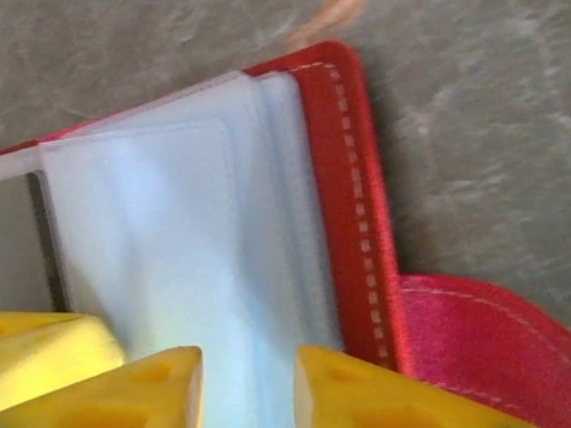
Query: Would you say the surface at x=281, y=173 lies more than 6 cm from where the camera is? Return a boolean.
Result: true
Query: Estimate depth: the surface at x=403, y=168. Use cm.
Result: 10
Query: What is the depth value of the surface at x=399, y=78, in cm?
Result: 9
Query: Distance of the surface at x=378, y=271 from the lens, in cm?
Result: 9
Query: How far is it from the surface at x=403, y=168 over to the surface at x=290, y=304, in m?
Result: 0.03
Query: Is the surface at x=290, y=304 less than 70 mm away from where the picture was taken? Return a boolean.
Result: false
